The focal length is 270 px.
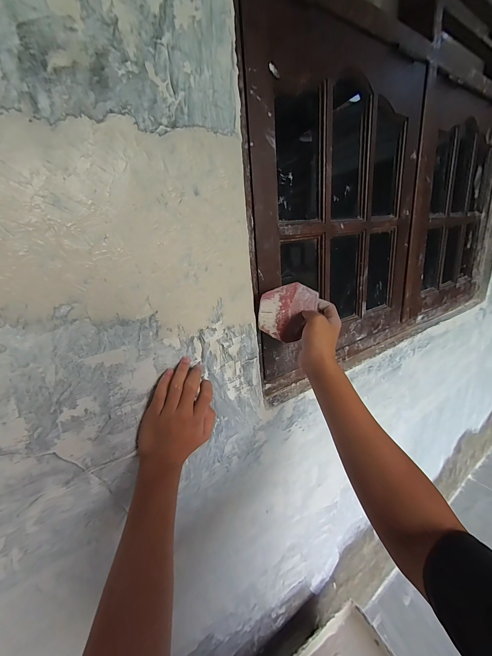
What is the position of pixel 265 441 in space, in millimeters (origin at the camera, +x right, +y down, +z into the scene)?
(37, 217, 512)

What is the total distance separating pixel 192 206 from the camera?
0.34 metres

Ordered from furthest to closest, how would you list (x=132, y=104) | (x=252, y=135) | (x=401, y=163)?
1. (x=401, y=163)
2. (x=252, y=135)
3. (x=132, y=104)

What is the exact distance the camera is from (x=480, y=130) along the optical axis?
0.80 m

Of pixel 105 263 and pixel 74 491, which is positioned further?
pixel 74 491

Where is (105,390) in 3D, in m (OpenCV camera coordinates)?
(-0.174, 0.077, 0.333)

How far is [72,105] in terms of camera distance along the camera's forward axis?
0.840 feet

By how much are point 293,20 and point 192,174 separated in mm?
295

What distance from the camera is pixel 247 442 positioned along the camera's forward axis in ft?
1.60

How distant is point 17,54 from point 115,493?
481mm

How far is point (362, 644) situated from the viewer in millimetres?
661

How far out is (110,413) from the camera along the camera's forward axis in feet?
1.12

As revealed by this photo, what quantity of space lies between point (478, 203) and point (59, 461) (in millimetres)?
1310

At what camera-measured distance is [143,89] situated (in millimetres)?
286

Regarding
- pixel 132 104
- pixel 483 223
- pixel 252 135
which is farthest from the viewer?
pixel 483 223

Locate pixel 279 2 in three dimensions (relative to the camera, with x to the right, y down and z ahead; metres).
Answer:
(0.047, -0.454, 0.375)

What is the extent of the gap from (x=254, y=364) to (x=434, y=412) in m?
0.91

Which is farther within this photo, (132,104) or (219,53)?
(219,53)

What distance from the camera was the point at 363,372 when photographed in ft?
2.14

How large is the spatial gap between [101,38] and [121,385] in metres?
0.36

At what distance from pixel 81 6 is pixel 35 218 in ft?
0.64

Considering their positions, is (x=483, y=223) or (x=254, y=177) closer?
(x=254, y=177)

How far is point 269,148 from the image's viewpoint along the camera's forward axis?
0.42 metres
